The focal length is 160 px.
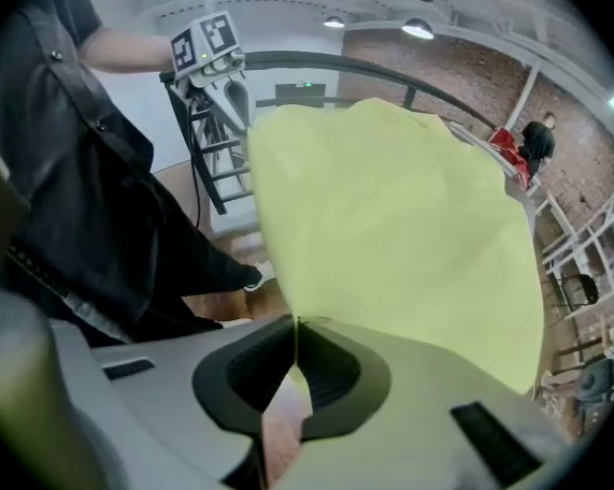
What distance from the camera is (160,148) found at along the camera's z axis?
1.72 meters

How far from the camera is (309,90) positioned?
429.2 cm

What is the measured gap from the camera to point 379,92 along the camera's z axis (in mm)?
3371

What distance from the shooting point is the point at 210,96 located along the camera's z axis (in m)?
0.16

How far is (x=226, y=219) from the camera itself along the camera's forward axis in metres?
1.07

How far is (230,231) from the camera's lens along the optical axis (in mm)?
1048

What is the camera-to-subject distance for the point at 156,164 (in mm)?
1717

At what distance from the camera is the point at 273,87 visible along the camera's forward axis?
388.6 centimetres
